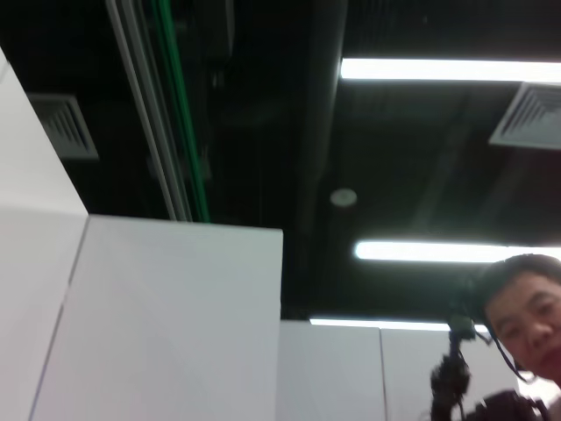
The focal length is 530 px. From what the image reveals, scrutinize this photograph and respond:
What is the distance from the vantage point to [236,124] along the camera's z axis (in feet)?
9.61

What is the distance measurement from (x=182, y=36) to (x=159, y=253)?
163.8 centimetres

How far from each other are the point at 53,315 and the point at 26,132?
31.8 centimetres

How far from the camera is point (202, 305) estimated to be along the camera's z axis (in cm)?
99.6

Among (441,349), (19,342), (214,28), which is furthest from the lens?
(214,28)

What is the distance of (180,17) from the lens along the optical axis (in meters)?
2.36

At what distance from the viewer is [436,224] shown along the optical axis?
11.987 ft

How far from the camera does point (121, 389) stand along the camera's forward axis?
0.90 meters

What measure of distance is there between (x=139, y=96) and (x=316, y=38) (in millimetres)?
852

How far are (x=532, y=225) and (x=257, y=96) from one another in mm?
2051

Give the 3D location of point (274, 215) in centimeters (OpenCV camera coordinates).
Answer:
(0.1, 1.7, 362.9)

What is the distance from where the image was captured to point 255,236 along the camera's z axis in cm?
109.6

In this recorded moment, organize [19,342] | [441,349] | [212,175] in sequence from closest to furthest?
[19,342], [441,349], [212,175]

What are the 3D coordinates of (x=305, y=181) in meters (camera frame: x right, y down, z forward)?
(0.189, -0.195, 3.262)

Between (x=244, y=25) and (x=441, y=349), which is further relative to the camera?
(x=244, y=25)

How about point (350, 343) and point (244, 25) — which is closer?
point (350, 343)

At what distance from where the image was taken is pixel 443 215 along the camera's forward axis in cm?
355.3

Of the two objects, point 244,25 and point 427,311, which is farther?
point 427,311

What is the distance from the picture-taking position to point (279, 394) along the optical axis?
1475 mm

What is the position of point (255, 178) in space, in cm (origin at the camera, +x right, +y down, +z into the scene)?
(-11.9, -21.3, 330.1)

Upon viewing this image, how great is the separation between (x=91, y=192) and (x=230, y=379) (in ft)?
9.15

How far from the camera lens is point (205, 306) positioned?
99.5 centimetres

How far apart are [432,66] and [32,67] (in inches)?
78.41
